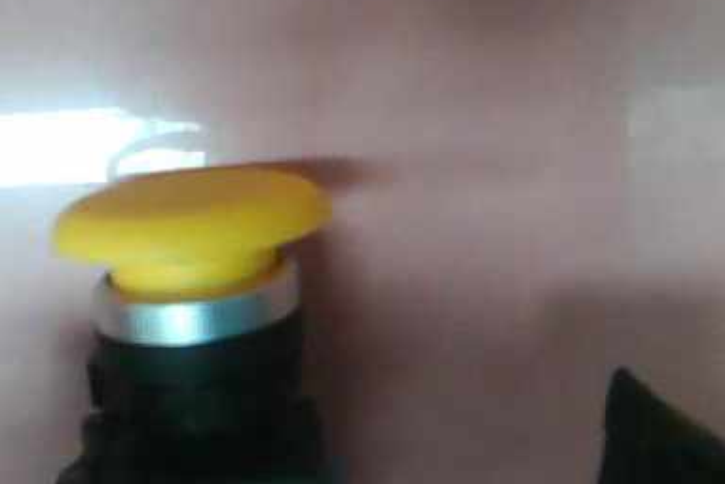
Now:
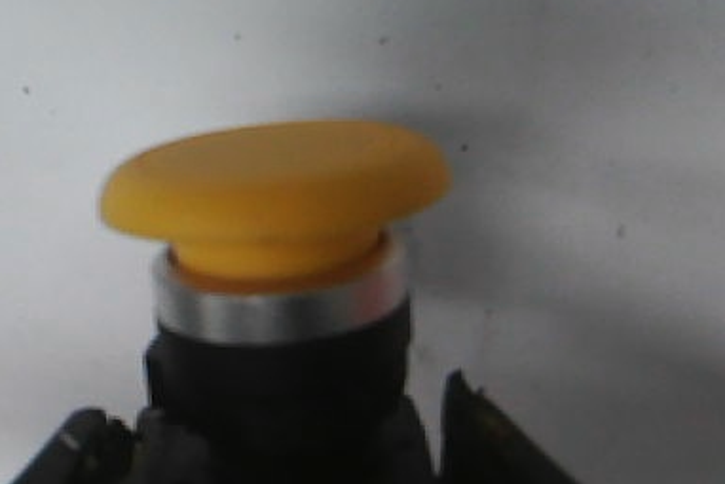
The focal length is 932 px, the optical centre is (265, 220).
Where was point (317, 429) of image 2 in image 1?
moved
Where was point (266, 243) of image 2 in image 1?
moved
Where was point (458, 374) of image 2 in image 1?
moved
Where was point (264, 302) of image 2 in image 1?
moved
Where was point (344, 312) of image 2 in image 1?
moved
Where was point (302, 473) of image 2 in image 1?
moved
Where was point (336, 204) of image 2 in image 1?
moved
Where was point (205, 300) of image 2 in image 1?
moved
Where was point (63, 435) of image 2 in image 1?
on the gripper
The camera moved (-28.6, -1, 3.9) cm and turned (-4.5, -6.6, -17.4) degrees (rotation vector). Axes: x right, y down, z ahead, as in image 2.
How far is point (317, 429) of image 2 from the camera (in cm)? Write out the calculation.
Match in image 1: it moved, so can't triangulate
Depth by eye ≈ 9.5 cm
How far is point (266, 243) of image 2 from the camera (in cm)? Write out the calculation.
Match in image 1: it moved, so can't triangulate
Depth by eye ≈ 9.3 cm
